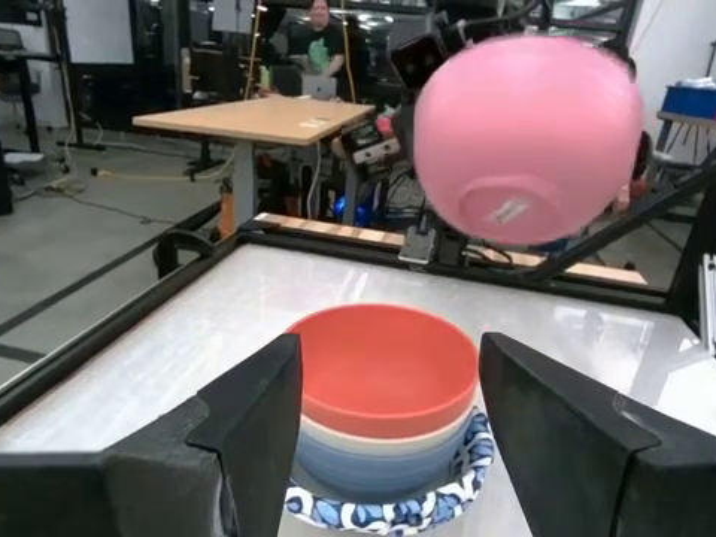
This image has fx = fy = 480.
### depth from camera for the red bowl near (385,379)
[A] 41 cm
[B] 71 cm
A

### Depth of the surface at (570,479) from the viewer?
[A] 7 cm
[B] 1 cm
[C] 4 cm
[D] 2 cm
A

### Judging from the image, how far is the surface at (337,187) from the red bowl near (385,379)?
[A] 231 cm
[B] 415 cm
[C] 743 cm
A

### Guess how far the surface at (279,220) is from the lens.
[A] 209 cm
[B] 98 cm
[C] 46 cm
B

